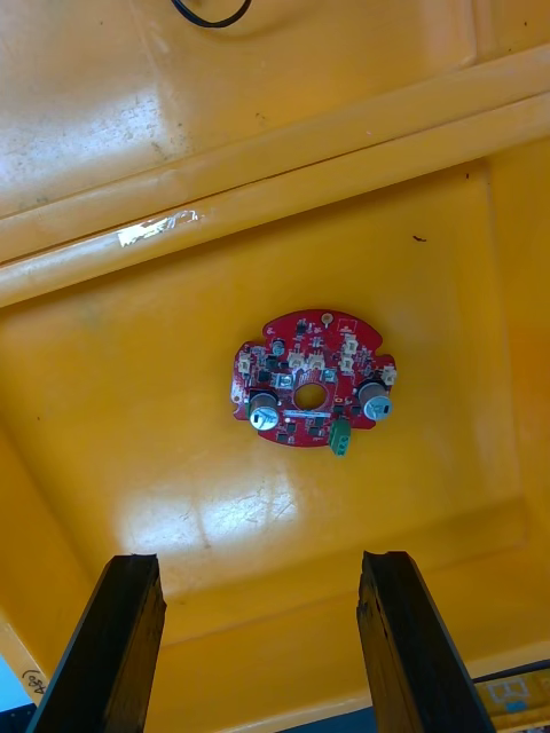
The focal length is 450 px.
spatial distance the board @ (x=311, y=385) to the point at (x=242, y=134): 13.6 cm
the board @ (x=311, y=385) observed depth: 25.7 cm
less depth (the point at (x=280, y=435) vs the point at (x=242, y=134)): the point at (x=242, y=134)
